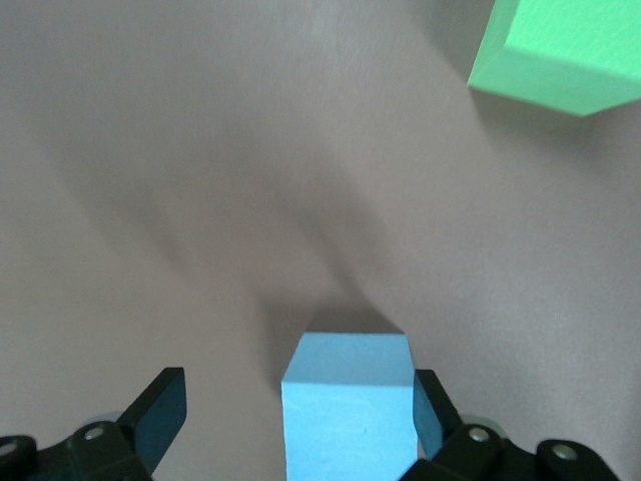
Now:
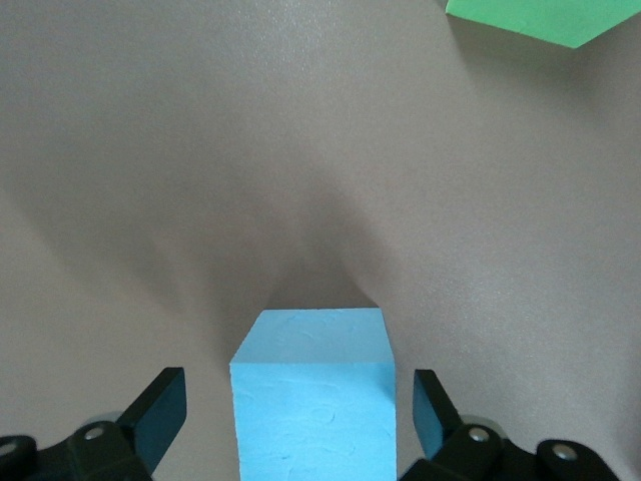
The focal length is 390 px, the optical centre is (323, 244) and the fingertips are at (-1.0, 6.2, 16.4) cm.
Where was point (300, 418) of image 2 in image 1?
[338, 429]
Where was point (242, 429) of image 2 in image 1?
[290, 436]
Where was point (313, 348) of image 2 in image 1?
[349, 370]
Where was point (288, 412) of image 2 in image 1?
[328, 424]
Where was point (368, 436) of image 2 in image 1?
[393, 447]
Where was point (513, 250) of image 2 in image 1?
[525, 288]
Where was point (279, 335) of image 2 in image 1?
[320, 357]
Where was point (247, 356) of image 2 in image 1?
[294, 375]
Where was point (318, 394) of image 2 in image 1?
[353, 410]
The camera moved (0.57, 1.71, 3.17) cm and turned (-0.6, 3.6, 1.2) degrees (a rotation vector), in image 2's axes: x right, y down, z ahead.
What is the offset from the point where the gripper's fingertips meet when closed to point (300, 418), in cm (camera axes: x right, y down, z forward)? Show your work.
Same point in image 1: (338, 429)
Lens distortion: small
With the camera's turn undone = (338, 429) rotated by (0.6, -3.6, -1.2) degrees = (317, 424)
Parallax in x = 317 - 300 = 17 px
Pixels from centre = 317 - 323 = -6 px
Depth = (focal length · move right - pixels from centre · move ahead) / parallax = (390 · 0.57 - (-6) · 3.17) / 17 = (222.3 - (-19.02)) / 17 = 241.32 / 17 = 14.2 cm
Right of the camera = (x - centre x) · depth / focal length = (300 - 323) · 14.2 / 390 = -0.8 cm
Down from the camera = (y - centre y) · depth / focal length = (418 - 244) · 14.2 / 390 = 6.3 cm
From the fingertips = (right, down, depth) - fingertips = (-0.8, 6.3, 14.2) - (-1.0, 6.2, 16.4) = (0.2, 0.1, -2.2) cm
Between the fingers? yes
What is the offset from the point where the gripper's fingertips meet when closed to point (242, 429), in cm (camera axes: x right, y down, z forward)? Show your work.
Same point in image 1: (290, 436)
Lens distortion: small
With the camera's turn undone = (290, 436) rotated by (0.6, -3.6, -1.2) degrees = (269, 433)
Parallax in x = 269 - 242 = 27 px
Pixels from centre = 269 - 323 = -54 px
Depth = (focal length · move right - pixels from centre · move ahead) / parallax = (390 · 0.57 - (-54) · 3.17) / 27 = (222.3 - (-171.18)) / 27 = 393.48 / 27 = 14.6 cm
Right of the camera = (x - centre x) · depth / focal length = (242 - 323) · 14.6 / 390 = -3.0 cm
Down from the camera = (y - centre y) · depth / focal length = (429 - 244) · 14.6 / 390 = 6.9 cm
From the fingertips = (right, down, depth) - fingertips = (-3.0, 6.9, 14.6) - (-1.0, 6.2, 16.4) = (-2.0, 0.7, -1.8) cm
Between the fingers? maybe
